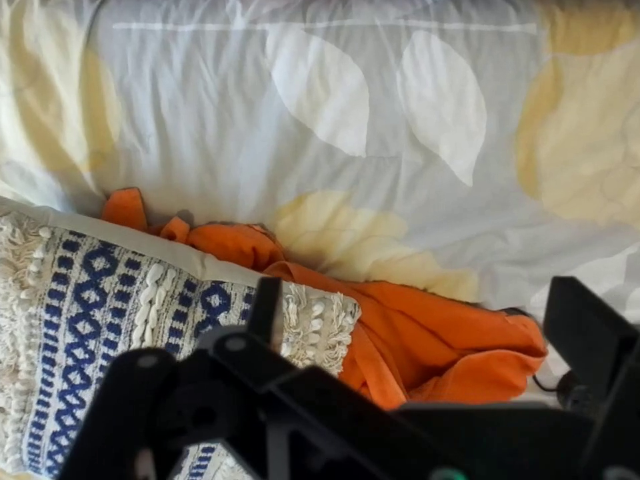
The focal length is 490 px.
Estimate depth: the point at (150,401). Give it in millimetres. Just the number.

95

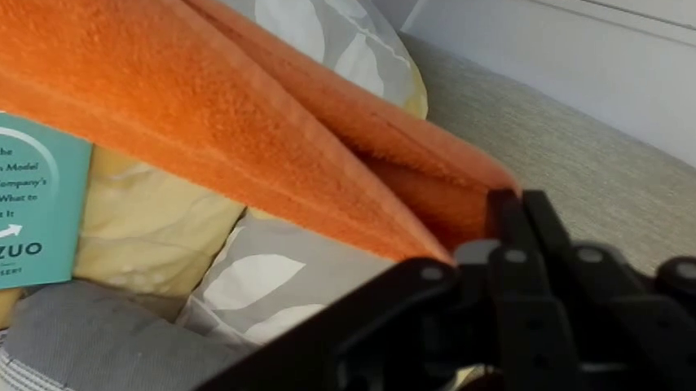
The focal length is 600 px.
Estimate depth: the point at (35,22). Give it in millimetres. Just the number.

174

